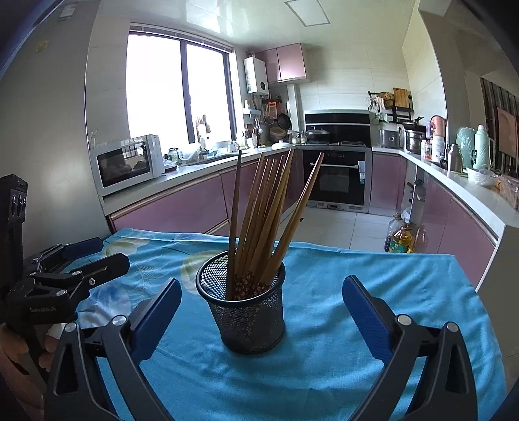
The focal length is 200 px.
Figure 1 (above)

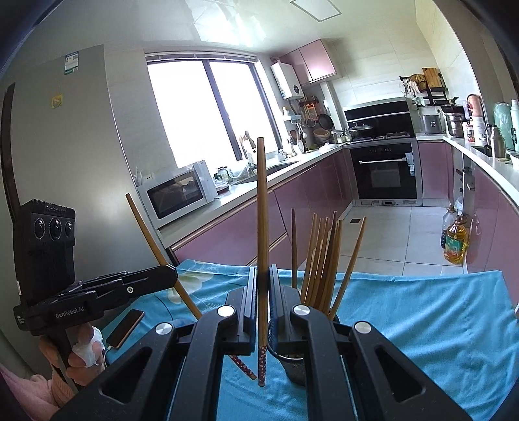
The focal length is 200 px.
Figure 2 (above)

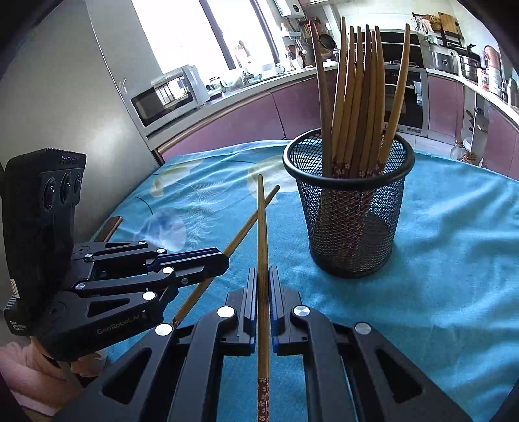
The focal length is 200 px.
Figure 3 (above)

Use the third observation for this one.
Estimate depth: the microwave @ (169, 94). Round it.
Close to 73 cm.

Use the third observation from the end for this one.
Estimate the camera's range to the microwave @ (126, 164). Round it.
Around 81 cm.

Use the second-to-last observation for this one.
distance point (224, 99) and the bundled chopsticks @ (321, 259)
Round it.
I get 209 cm.

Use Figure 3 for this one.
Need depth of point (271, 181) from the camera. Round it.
29 cm or so.

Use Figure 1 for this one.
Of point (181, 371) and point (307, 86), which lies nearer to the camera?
Point (181, 371), it seems.

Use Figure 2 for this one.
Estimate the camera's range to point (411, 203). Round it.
I'd estimate 180 cm.

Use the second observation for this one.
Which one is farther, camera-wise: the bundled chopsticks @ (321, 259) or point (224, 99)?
Point (224, 99) lies farther out.

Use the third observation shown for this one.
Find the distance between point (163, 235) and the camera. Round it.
About 28 cm from the camera.

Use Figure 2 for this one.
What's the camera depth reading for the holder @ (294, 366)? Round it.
Roughly 18 cm.

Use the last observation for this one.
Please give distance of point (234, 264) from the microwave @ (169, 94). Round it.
My estimate is 94 cm.

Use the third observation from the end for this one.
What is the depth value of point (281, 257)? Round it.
Depth: 20 cm.

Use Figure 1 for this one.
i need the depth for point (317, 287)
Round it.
It's about 29 cm away.

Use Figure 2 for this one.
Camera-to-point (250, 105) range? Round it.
Roughly 204 cm.

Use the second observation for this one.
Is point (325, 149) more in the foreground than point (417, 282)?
no

